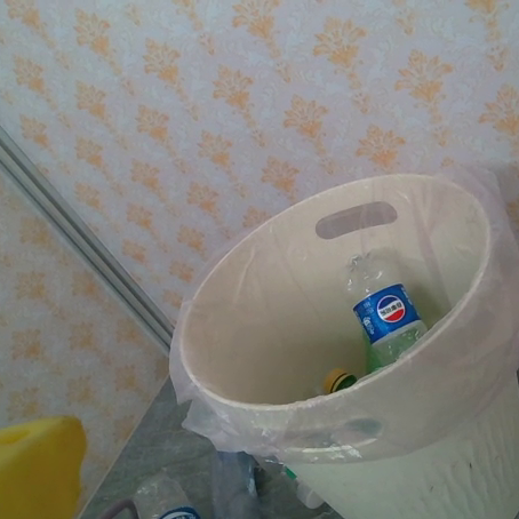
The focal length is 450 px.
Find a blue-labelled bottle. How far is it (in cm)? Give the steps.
Location: (392, 325)
Edges: (356, 315), (411, 301)
Span in the image = √((411 - 356)² + (315 - 301)²) = 57 px
True span ≈ 5.5 cm
Depth = focal length · true span / span in the image = 450 · 5.5 / 57 = 43.4 cm
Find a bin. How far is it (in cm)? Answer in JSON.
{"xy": [415, 452], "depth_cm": 29.7}
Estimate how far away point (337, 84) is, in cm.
48.9
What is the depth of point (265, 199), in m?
0.63
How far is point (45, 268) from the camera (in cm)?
75.7
